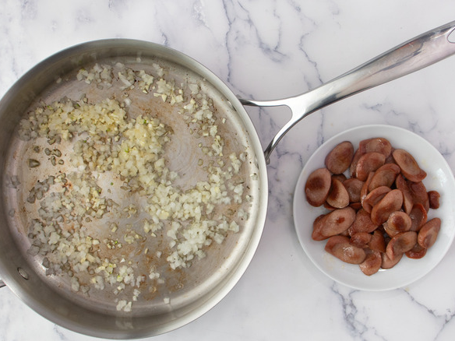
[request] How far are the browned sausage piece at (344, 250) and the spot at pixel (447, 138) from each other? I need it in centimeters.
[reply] 15.9 centimeters
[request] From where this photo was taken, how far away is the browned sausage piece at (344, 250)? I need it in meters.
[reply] 0.566 meters
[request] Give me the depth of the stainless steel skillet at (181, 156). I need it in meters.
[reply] 0.574 meters
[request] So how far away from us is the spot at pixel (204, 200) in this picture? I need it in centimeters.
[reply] 56.8 centimeters
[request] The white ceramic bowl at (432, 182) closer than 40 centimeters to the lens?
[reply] No
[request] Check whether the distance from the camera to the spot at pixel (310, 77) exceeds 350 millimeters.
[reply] Yes
